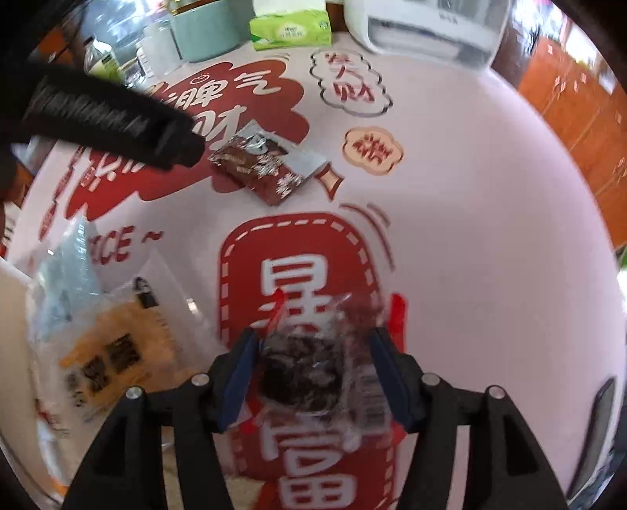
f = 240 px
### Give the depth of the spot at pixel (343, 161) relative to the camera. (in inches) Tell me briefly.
6.5 inches from the camera.

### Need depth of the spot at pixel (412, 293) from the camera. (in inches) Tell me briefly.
Close to 5.2 inches.

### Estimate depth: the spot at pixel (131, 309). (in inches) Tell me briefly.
I'd estimate 3.5 inches.

